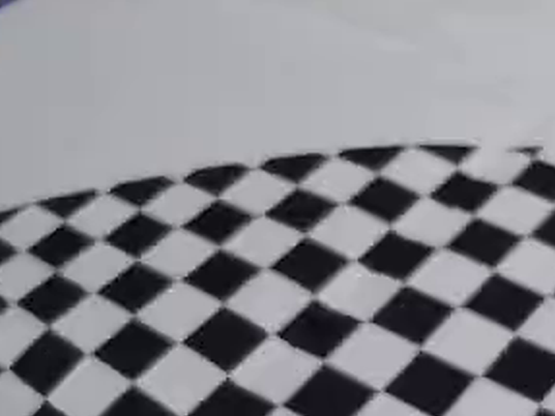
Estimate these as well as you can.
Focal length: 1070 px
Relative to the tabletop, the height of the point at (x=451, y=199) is 0.000m.
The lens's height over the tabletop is 0.223m.
